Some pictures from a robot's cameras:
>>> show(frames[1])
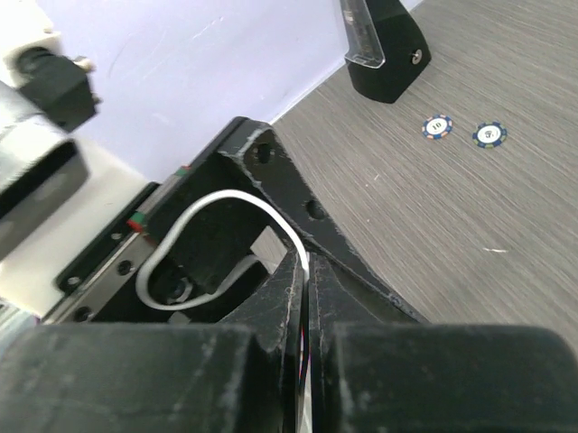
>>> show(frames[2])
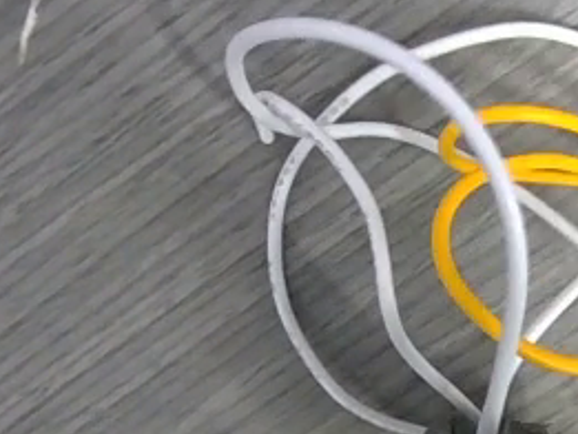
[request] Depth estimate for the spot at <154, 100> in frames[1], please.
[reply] 0.679m
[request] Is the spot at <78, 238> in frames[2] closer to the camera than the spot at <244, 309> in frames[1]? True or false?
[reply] false
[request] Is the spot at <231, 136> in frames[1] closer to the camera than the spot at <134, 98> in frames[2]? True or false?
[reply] false
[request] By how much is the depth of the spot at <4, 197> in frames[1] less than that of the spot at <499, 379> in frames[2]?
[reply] 0.036m
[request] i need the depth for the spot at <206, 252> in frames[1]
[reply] 0.159m
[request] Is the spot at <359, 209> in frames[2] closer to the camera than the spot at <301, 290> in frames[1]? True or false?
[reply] false
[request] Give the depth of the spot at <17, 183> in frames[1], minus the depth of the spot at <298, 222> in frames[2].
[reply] -0.038m
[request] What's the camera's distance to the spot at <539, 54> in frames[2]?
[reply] 0.124m
